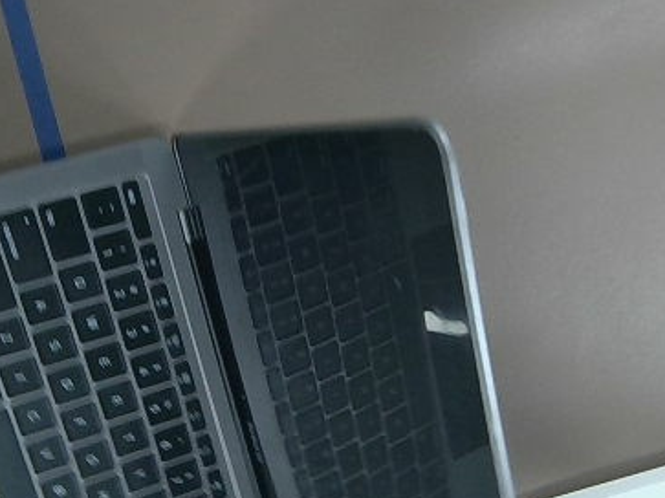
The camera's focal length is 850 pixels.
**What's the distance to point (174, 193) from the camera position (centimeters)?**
Around 37.9 centimeters.

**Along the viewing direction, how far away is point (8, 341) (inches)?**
Around 14.1 inches.

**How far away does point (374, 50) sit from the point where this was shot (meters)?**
Around 0.402 meters.

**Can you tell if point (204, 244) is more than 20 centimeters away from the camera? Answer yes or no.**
Yes.

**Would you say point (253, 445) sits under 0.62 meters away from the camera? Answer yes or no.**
Yes.

